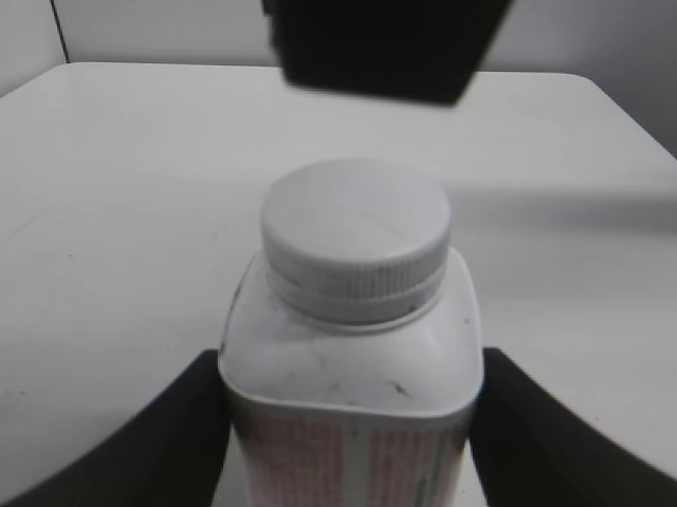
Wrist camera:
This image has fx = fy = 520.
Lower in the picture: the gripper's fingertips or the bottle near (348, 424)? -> The bottle near (348, 424).
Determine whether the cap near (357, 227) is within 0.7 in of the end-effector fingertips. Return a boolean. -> False
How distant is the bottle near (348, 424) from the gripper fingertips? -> 0.022 m.
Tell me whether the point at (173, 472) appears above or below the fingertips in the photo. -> Below.
